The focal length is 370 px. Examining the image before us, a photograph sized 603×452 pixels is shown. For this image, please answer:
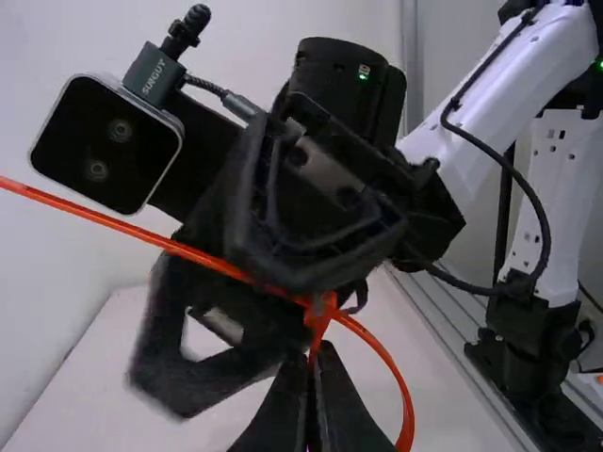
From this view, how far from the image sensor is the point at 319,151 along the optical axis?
14.9 cm

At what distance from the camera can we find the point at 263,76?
80.5 cm

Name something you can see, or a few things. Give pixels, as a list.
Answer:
- tie (112, 221)

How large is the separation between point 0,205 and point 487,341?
800 mm

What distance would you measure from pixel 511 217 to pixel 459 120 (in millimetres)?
486

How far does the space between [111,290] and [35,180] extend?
1.093 feet

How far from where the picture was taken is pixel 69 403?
1.887 feet

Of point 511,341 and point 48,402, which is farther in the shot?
point 48,402

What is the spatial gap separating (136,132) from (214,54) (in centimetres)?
73.6

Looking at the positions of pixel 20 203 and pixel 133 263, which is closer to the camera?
pixel 20 203

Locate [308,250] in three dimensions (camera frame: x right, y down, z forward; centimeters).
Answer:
(0.0, 0.6, 11.5)

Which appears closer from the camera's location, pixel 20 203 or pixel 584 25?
pixel 584 25

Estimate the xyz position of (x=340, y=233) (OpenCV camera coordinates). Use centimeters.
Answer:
(1.0, 0.1, 12.5)

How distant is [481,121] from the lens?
10.51 inches

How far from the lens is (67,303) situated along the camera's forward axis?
2.408 ft

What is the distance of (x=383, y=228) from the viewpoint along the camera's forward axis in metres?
0.134

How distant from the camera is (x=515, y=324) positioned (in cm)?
40.3

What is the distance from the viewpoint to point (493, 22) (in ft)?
2.634
